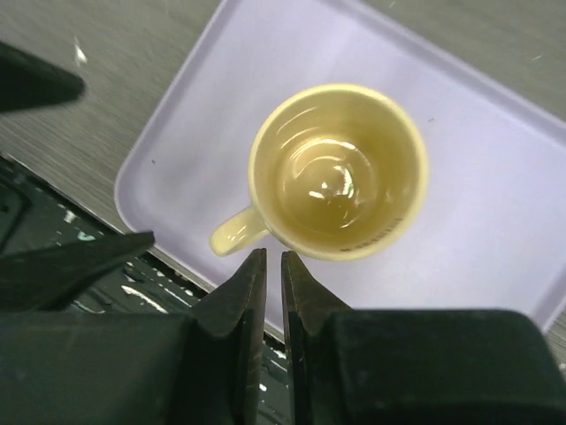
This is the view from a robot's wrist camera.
Query: which is deeper point (392,73) or point (427,333)
Result: point (392,73)
Query: which is deeper point (111,203) or point (30,57)
Result: point (111,203)
Query: which is deeper point (39,263) or point (527,272)
Result: point (527,272)
Query: How far is point (395,92) located from point (527,272)?
Result: 15.5 cm
Query: Guess how far point (395,92) is from the lens.
Result: 24.6 cm
